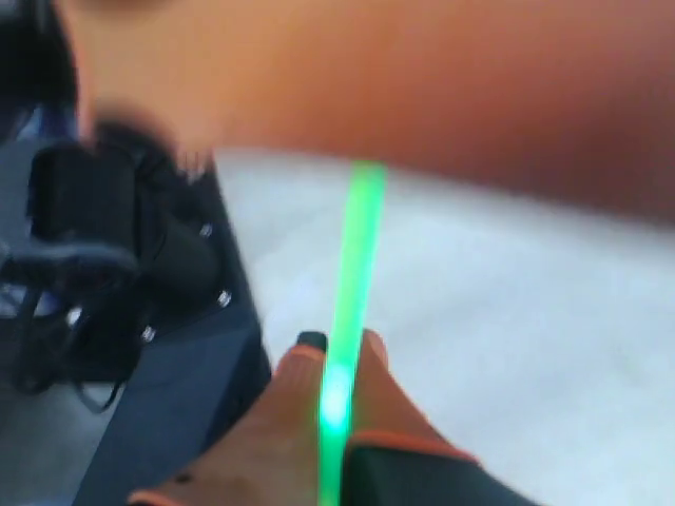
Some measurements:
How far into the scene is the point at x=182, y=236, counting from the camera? ~0.401 metres
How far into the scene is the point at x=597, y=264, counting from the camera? ~0.376 metres
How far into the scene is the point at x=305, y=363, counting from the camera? ~0.097 metres
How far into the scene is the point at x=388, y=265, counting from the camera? ~0.427 metres
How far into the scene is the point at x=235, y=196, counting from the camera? ~0.514 metres
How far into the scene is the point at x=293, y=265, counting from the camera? ~0.456 metres
